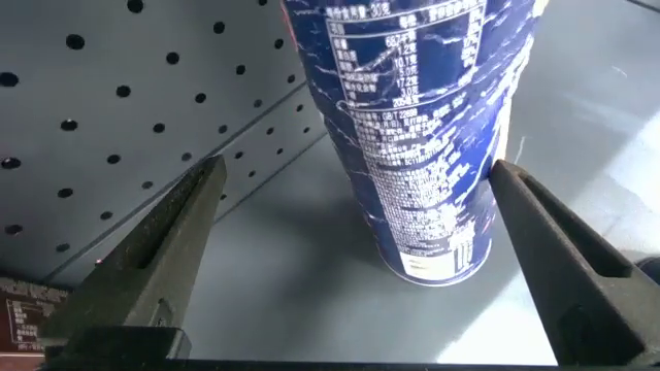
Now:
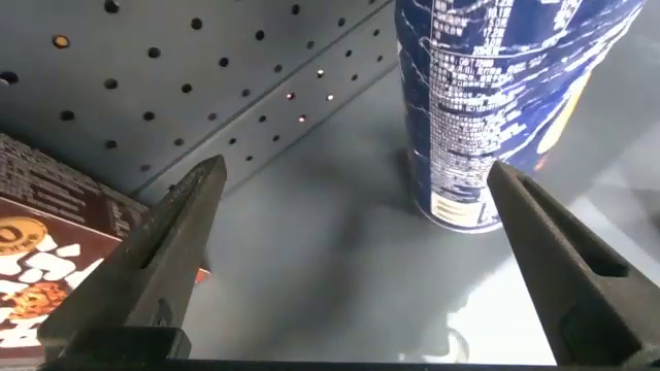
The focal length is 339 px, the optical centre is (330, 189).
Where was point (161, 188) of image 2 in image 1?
[86, 264]
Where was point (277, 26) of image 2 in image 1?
[220, 89]
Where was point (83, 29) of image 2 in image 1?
out of view
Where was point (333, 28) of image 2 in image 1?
[282, 86]
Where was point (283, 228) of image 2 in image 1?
[232, 297]
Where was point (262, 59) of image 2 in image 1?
[204, 122]
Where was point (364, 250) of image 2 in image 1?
[322, 320]
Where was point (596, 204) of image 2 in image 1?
hidden
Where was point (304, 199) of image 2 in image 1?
[255, 263]
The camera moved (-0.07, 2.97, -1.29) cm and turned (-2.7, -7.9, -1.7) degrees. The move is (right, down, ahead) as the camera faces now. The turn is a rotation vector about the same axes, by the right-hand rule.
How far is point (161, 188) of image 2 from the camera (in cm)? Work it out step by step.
Same point in image 1: (86, 264)
Lens distortion: small
With the camera's turn undone = (86, 264) rotated by (2.7, 7.9, 1.7) degrees = (151, 236)
Disparity in y = 236 - 188 = 48 px
Pixels from centre = 236 - 189 = 47 px
Depth = (focal length * move down - pixels from centre * move ahead) / disparity = (339 * 2.97 - 47 * (-1.29)) / 48 = (1006.83 - (-60.63)) / 48 = 1067.46 / 48 = 22.2 cm
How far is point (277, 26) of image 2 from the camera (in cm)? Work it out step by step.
Same point in image 1: (220, 89)
Lens distortion: small
With the camera's turn undone = (220, 89) rotated by (2.7, 7.9, 1.7) degrees = (272, 73)
Disparity in y = 73 - 26 = 47 px
Pixels from centre = 73 - 189 = -116 px
Depth = (focal length * move down - pixels from centre * move ahead) / disparity = (339 * 2.97 - (-116) * (-1.29)) / 47 = (1006.83 - 149.64) / 47 = 857.19 / 47 = 18.2 cm
